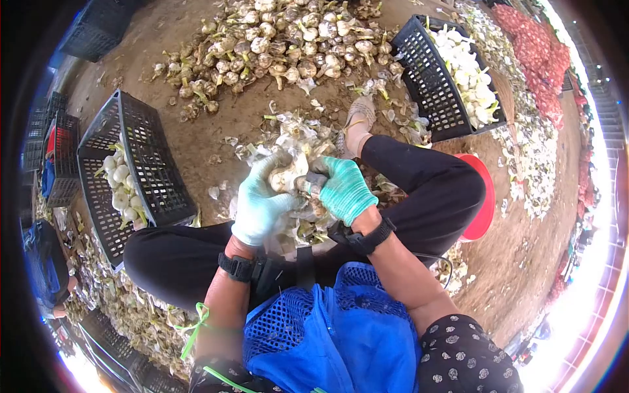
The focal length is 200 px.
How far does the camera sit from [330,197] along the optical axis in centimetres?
24.3

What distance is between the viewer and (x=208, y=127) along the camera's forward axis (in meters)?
0.533

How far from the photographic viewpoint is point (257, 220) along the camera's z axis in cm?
24.7

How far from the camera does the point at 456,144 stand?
74.6cm

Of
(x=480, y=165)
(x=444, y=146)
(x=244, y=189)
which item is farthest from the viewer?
(x=444, y=146)

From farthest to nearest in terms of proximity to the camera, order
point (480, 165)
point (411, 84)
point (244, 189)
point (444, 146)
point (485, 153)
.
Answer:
point (485, 153)
point (444, 146)
point (411, 84)
point (480, 165)
point (244, 189)

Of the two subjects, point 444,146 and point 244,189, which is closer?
point 244,189

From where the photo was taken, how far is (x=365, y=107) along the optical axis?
22.60 inches

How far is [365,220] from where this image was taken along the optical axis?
0.812 feet

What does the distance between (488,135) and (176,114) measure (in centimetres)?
143.1

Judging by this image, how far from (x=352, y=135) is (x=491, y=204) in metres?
0.515

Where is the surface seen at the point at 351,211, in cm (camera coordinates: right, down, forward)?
(3.0, 1.8, 23.9)

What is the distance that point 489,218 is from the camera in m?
0.489

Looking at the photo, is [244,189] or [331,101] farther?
[331,101]

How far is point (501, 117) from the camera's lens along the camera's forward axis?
509 millimetres

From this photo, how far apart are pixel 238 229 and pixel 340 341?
0.613 ft

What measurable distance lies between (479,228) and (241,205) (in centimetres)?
63.1

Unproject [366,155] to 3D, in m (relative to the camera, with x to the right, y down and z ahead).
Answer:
(0.105, -0.106, 0.506)

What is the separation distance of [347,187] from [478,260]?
43.97 inches

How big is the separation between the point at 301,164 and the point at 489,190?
0.619 meters

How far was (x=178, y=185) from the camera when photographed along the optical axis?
50.7 centimetres

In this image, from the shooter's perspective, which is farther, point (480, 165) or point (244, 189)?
point (480, 165)

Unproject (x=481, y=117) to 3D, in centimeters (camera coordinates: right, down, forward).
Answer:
(50.8, -25.9, 47.1)
